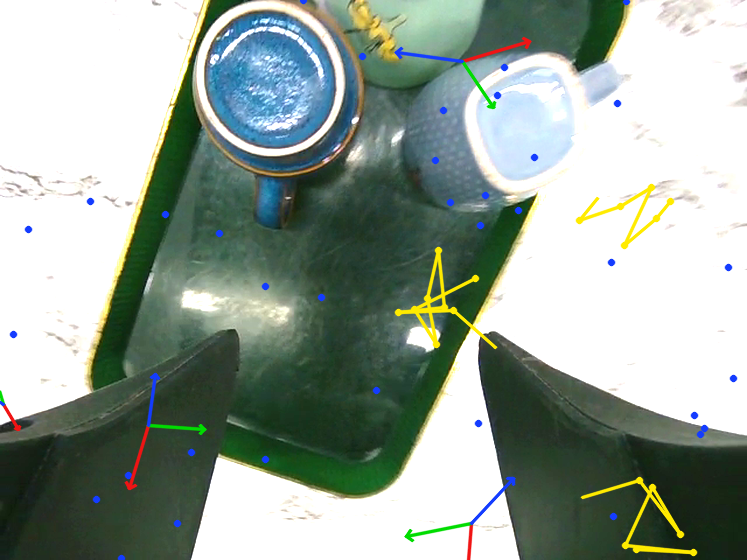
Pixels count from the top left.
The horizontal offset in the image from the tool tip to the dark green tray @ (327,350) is 0.022 meters to the left.
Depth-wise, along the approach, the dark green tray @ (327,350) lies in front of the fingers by 0.060 meters.
